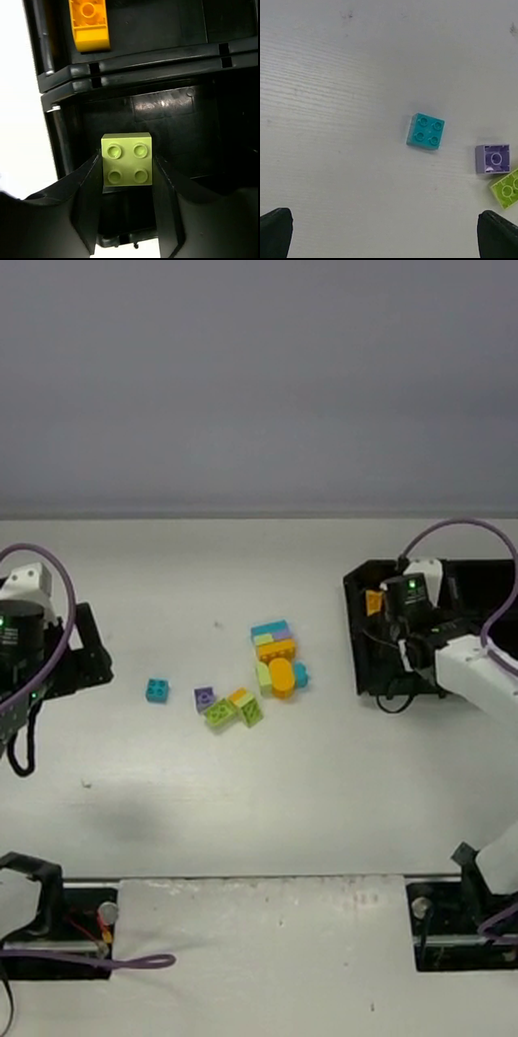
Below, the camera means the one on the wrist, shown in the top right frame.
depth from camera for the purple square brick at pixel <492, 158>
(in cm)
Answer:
The depth is 36.8 cm.
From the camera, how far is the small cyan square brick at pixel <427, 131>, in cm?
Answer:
That's 34.7 cm.
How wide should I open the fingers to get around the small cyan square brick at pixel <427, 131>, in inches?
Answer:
The small cyan square brick at pixel <427, 131>: about 1.3 in.
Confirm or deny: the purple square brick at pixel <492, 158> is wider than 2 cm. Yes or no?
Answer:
Yes
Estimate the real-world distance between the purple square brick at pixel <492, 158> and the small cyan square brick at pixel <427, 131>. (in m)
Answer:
Looks like 0.082 m.
